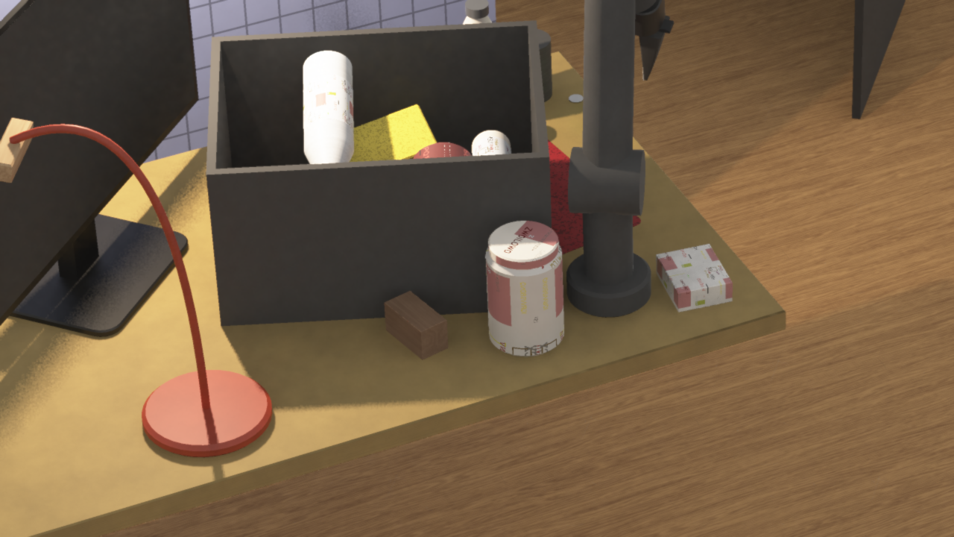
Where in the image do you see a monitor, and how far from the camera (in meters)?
(74, 177), 4.338 meters

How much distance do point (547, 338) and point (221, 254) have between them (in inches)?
15.65

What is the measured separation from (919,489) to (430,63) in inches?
41.68

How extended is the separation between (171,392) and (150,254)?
292 millimetres

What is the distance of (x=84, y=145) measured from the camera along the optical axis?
4.346m

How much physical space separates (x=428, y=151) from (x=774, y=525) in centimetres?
95.8

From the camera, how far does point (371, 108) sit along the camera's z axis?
4529 millimetres

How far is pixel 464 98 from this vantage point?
178.16 inches

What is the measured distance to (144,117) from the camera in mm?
4483

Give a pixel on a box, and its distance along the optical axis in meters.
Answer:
[694, 277], 4.354 meters

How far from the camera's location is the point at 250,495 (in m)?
5.127

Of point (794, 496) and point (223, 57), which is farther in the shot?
point (794, 496)

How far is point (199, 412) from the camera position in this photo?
13.765ft

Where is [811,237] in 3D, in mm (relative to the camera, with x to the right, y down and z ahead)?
(513, -47, 5582)

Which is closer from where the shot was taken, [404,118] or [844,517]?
[404,118]

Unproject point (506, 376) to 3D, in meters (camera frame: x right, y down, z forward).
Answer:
(0.034, 0.126, 4.259)

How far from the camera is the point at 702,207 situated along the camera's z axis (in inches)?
222.74

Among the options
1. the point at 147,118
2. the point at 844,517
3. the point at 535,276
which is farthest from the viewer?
the point at 844,517

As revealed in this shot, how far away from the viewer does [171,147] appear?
4951 millimetres
